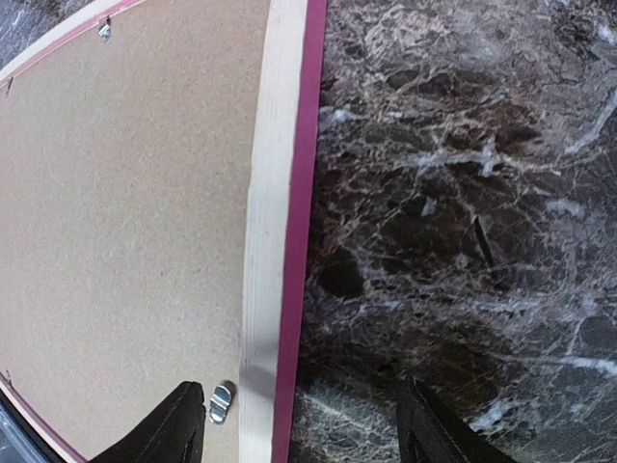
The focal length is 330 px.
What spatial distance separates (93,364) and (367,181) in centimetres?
18.1

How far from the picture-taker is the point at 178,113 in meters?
0.129

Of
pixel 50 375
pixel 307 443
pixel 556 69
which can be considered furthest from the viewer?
pixel 50 375

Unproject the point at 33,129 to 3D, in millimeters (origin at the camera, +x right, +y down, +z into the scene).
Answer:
(-198, -76, 182)

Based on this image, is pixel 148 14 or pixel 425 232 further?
pixel 148 14

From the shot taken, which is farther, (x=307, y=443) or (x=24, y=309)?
(x=24, y=309)

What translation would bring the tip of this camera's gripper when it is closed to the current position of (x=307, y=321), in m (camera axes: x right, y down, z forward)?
(0.002, -0.019, 0.024)

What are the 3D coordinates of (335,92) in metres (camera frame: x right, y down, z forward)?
(0.013, -0.050, 0.110)

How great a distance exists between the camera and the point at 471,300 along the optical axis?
0.096 m

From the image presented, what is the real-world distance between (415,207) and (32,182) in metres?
0.243

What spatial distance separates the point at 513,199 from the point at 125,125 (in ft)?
0.549

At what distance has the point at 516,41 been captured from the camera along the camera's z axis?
8.5cm

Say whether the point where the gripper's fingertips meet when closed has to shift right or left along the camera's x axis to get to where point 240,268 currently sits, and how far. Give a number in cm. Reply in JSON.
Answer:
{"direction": "left", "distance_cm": 2.2}

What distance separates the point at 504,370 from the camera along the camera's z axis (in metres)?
0.092

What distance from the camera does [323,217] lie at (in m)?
0.114

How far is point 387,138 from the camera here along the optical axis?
10.5 centimetres

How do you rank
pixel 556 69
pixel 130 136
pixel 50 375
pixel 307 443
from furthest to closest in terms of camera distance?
pixel 50 375 → pixel 130 136 → pixel 307 443 → pixel 556 69

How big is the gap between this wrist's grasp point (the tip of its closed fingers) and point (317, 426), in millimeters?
36

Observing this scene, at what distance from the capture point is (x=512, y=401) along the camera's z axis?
0.090 m

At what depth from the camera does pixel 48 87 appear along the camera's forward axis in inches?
6.86

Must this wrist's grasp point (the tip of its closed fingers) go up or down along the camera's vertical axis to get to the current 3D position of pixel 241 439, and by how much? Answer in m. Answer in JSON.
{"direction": "down", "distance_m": 0.034}

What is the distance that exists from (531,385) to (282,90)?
0.133 meters

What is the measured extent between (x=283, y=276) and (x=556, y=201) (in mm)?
94

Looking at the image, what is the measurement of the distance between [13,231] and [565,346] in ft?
1.127

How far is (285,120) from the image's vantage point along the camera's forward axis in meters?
0.101

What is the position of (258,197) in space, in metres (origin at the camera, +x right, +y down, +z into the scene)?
(-0.013, -0.011, 0.106)

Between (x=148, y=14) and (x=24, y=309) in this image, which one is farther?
(x=24, y=309)
